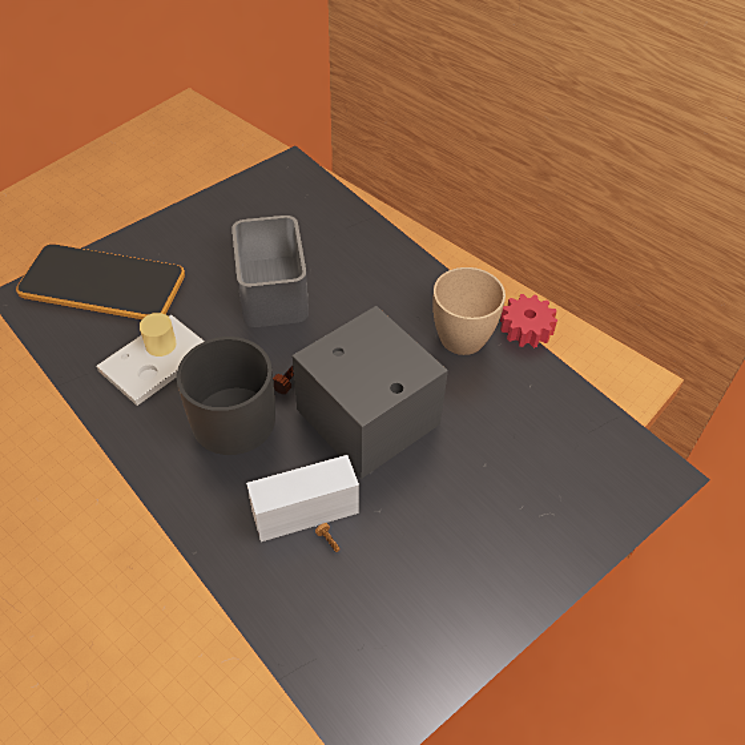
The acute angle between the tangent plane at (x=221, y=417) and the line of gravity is 1°.
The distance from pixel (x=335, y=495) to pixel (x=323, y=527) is 3.3 cm.
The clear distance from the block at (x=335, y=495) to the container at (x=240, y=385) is 5.7 cm.
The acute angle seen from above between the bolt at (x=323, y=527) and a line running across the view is 55°.
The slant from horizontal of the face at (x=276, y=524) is 90°.
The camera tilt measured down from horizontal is 52°.
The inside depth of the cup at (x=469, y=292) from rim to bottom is 6.2 cm.
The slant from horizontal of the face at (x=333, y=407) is 89°.
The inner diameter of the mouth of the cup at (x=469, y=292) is 6.2 cm.
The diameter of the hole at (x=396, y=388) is 1.1 cm.
